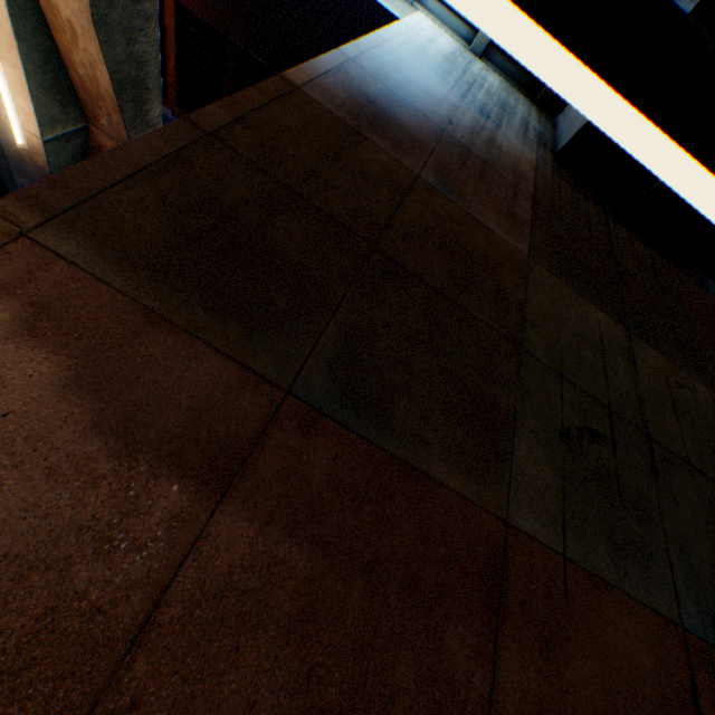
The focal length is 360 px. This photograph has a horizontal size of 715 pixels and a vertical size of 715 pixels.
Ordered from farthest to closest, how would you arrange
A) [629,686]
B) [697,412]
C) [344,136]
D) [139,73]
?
1. [139,73]
2. [697,412]
3. [344,136]
4. [629,686]

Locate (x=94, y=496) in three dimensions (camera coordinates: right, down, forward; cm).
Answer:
(-101, 54, 138)

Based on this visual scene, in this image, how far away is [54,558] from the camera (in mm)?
1251

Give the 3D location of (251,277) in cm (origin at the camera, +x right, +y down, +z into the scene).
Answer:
(-65, -49, 221)

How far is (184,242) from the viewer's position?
2121 millimetres

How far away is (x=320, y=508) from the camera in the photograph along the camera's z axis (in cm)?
172

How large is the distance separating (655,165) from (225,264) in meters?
2.02

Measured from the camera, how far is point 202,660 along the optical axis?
1.29 metres

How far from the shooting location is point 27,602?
3.85 feet

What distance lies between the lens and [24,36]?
8.02 meters

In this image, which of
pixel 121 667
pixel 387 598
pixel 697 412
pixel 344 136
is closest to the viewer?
pixel 121 667

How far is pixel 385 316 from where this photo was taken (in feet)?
8.41

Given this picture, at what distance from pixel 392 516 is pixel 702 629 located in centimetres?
246

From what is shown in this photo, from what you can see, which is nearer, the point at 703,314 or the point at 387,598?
the point at 387,598

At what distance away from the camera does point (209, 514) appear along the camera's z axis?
4.97 ft

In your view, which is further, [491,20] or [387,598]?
[387,598]

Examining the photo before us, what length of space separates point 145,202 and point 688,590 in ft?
14.7

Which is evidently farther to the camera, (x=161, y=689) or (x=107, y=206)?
(x=107, y=206)

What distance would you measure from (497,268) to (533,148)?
4089mm

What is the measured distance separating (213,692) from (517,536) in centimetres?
171

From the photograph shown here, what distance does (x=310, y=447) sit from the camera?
6.07 ft

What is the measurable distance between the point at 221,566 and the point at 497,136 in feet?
21.7

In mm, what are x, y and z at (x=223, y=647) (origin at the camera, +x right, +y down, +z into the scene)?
(-497, 1079, 1331)
